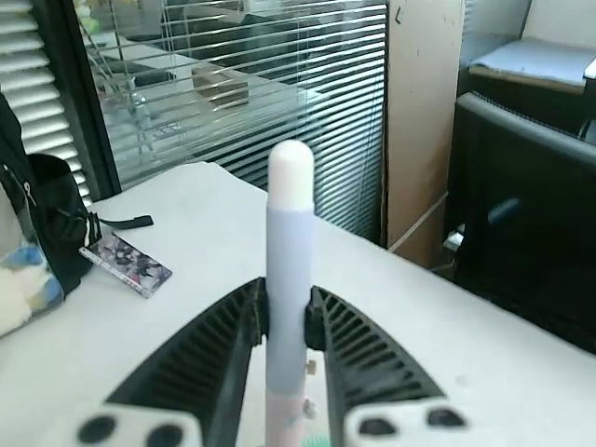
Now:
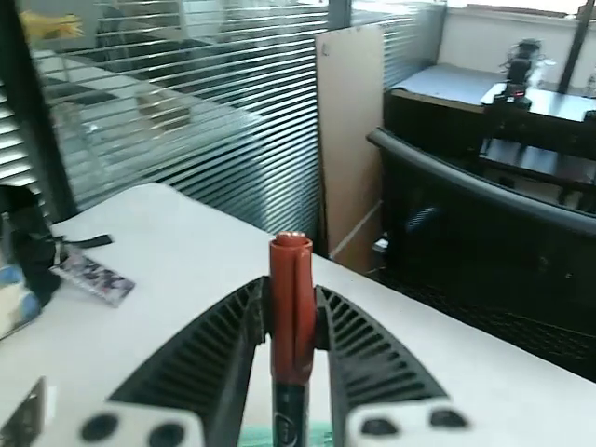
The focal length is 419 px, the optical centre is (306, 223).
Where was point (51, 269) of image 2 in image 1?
[81, 251]
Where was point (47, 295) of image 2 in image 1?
[74, 280]
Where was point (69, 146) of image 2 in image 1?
[115, 118]
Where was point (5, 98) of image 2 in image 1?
[47, 61]
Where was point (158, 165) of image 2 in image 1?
[210, 143]
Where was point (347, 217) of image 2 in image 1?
[412, 208]
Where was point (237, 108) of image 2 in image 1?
[296, 82]
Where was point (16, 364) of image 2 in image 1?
[32, 357]
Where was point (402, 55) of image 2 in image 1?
[482, 28]
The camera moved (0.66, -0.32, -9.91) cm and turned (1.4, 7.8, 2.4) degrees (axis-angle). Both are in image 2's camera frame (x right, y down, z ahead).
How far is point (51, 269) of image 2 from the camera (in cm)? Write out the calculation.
In image 1: (81, 251)
Lens distortion: small
Without the rotation = (81, 251) rotated by (-1.4, -7.8, -2.4) degrees = (2, 276)
Shift in x = 2 - 51 = -49 px
Pixels from centre = 2 - 306 = -304 px
Depth = (focal length · move right - pixels from centre · move ahead) / shift = (419 · 0.66 - (-304) · (-9.91)) / (-49) = (276.54 - 3012.64) / (-49) = -2736.1 / (-49) = 55.8 cm
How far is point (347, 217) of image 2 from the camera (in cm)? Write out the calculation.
In image 1: (412, 208)
Lens distortion: small
Without the rotation = (412, 208) rotated by (-1.4, -7.8, -2.4) degrees = (352, 215)
Shift in x = 352 - 347 = 5 px, too small to triangulate
Depth ≈ 143.8 cm
